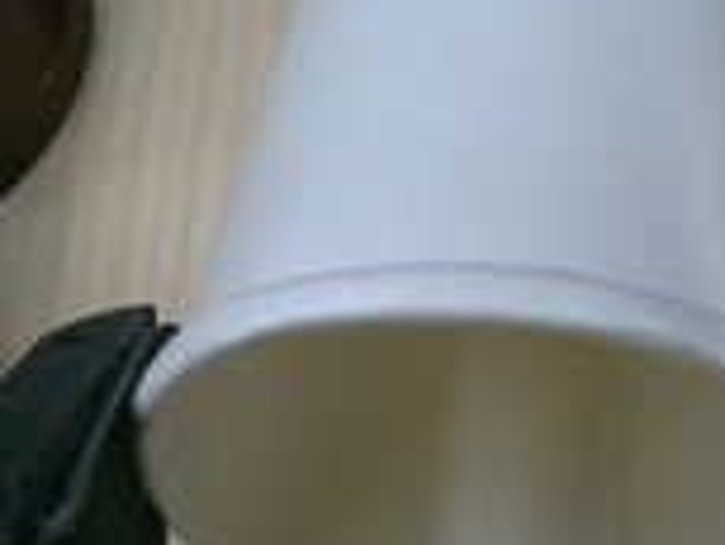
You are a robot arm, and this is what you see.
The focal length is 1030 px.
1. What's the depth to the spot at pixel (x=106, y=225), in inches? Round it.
It's roughly 10 inches from the lens.
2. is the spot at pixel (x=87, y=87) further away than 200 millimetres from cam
Yes.
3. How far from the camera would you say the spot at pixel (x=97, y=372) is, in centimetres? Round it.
Depth: 8 centimetres.
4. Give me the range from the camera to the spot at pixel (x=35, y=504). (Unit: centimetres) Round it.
Depth: 7 centimetres.
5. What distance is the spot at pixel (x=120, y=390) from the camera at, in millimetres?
Depth: 80 millimetres.
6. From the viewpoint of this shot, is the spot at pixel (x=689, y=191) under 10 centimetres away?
Yes.
